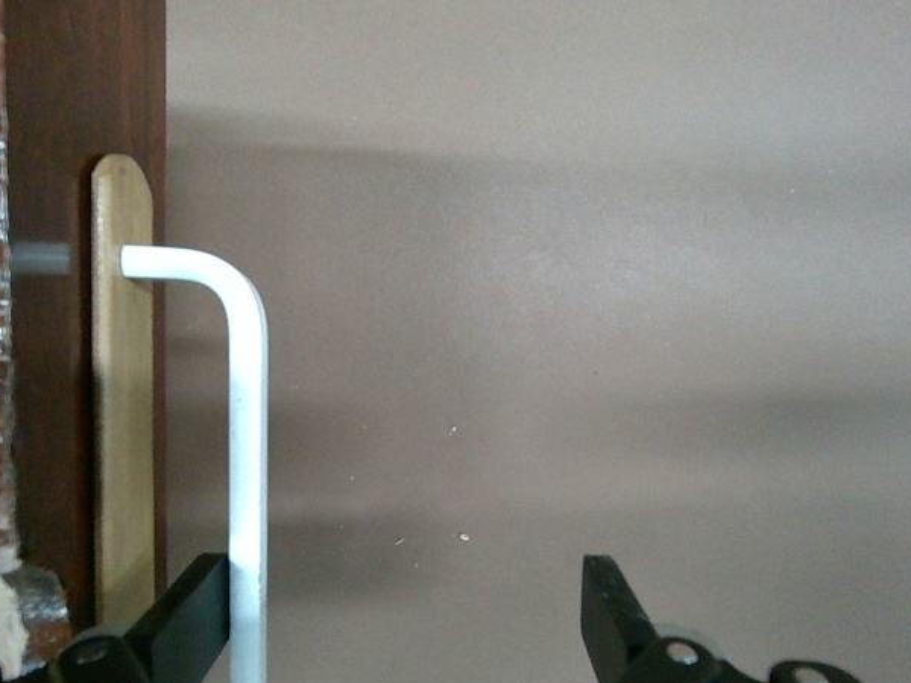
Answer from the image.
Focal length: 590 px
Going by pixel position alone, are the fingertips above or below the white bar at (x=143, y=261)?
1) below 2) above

1) below

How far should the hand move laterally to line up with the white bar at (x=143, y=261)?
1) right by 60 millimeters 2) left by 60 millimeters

2) left by 60 millimeters

